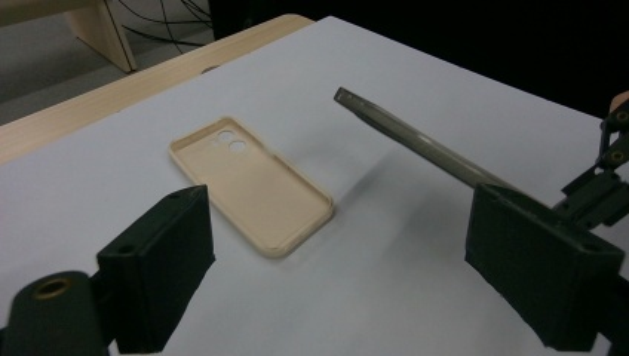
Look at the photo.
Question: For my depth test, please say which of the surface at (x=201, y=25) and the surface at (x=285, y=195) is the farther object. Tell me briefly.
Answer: The surface at (x=201, y=25), by depth.

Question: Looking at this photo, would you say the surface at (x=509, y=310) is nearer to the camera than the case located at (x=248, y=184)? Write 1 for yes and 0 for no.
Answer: 1

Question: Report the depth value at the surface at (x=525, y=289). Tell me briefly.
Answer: About 73 millimetres.

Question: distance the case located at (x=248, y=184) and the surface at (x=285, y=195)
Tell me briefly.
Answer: Around 37 millimetres.

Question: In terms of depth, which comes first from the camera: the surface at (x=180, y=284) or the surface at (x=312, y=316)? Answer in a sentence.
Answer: The surface at (x=180, y=284) is in front.

